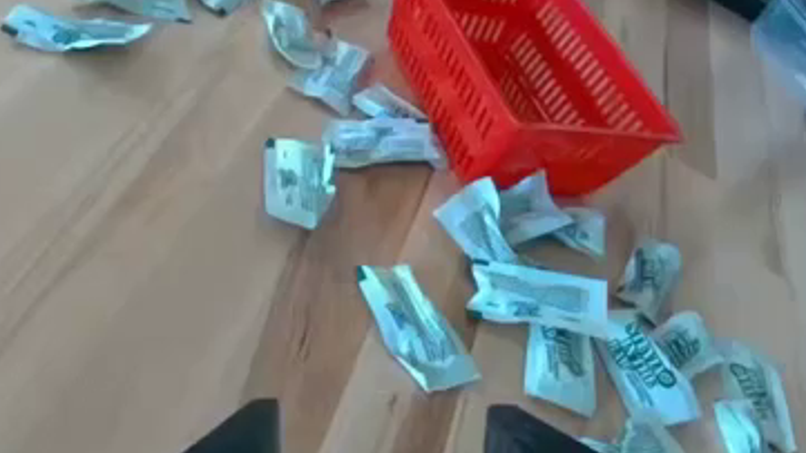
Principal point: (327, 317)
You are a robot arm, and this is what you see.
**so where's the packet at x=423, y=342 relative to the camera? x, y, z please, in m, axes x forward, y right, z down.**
[0.297, 0.039, 0.011]

